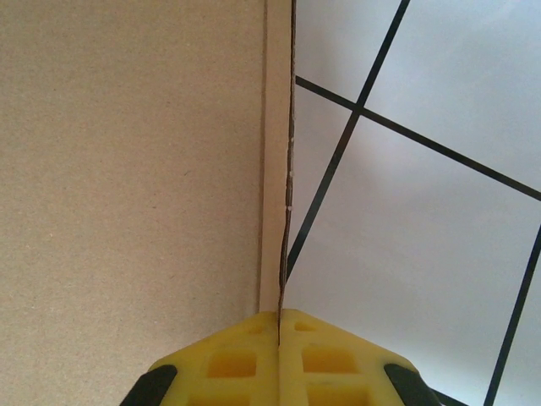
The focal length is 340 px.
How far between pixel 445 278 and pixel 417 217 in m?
0.029

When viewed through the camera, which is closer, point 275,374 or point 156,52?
point 275,374

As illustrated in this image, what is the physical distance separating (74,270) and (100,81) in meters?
0.080

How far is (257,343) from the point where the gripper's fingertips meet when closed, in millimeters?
22

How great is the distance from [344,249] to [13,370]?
0.137 metres

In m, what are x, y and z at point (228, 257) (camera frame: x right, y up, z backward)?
(-0.017, -0.021, -0.140)

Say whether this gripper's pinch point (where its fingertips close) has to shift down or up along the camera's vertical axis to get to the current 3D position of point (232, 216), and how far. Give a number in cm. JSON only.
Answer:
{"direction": "up", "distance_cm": 3.0}

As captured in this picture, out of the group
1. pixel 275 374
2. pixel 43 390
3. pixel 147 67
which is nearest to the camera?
pixel 275 374

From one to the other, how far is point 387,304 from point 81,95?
0.518 feet

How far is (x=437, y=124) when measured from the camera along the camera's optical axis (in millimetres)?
154

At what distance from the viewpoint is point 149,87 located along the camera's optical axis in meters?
0.145

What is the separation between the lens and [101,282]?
132 mm

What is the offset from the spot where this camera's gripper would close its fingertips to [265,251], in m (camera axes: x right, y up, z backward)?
(-0.004, 0.015, -0.048)

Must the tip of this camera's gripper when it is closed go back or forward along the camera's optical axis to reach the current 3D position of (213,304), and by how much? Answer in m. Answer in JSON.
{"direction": "forward", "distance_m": 0.044}

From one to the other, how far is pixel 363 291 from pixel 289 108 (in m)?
0.086

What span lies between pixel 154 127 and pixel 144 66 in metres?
0.029

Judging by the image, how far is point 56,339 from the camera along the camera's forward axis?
12.8cm

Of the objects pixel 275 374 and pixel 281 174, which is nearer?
pixel 275 374

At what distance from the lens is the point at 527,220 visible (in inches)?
5.94

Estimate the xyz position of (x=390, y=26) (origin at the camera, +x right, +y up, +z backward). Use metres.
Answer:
(0.058, 0.086, -0.159)

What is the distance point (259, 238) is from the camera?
5.59 inches

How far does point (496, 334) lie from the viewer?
0.468ft

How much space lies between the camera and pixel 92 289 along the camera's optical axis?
0.431ft

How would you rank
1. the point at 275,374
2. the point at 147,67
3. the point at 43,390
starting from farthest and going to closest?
the point at 147,67 > the point at 43,390 > the point at 275,374

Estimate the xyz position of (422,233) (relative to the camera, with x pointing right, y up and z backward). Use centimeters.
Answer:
(6.7, -1.2, -14.6)

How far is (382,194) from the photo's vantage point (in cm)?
14.7

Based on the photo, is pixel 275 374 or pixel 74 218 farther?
pixel 74 218
